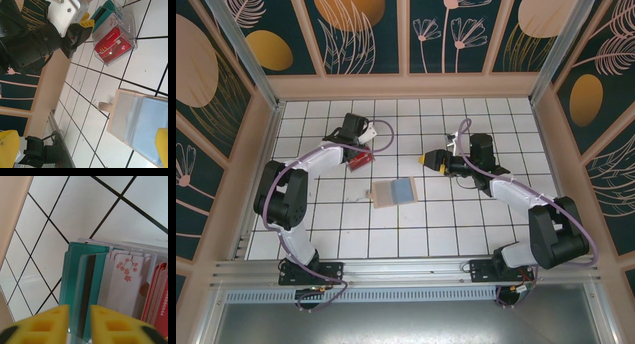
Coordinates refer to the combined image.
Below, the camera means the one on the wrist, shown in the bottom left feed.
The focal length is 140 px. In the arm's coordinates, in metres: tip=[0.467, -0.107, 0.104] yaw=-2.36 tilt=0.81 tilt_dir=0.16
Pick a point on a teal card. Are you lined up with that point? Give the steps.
Teal card: pixel (84, 291)
Spot straight below the gripper: (105, 299)
Error right in the image ≈ -0.013 m
Error up in the image ≈ 0.007 m
Image right, in the arm's axes = (cos(yaw), sin(yaw)) = (cos(-2.36), sin(-2.36)) = (-0.710, -0.704)
Image up, in the arm's axes = (-sin(yaw), cos(yaw)) = (0.704, -0.710)
Move = error right × image right + error up × image up = -0.013 × (-0.710, -0.704) + 0.007 × (0.704, -0.710) = (0.014, 0.004) m
Goal = tip + move = (0.467, -0.107) + (0.014, 0.004) = (0.481, -0.103) m
Length of the move = √(0.014² + 0.004²) = 0.015 m
Lined up (within 0.02 m)? 0.015 < 0.02, so yes
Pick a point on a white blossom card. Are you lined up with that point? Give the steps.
White blossom card: pixel (124, 281)
Spot straight below the gripper: (105, 299)
Error right in the image ≈ 0.015 m
Error up in the image ≈ 0.016 m
Image right, in the arm's axes = (cos(yaw), sin(yaw)) = (cos(-2.36), sin(-2.36)) = (-0.710, -0.704)
Image up, in the arm's axes = (-sin(yaw), cos(yaw)) = (0.704, -0.710)
Move = error right × image right + error up × image up = 0.015 × (-0.710, -0.704) + 0.016 × (0.704, -0.710) = (0.001, -0.022) m
Goal = tip + move = (0.467, -0.107) + (0.001, -0.022) = (0.468, -0.129) m
Length of the move = √(0.001² + (-0.022)²) = 0.022 m
Lined up (within 0.02 m)? 0.022 ≥ 0.02, so no
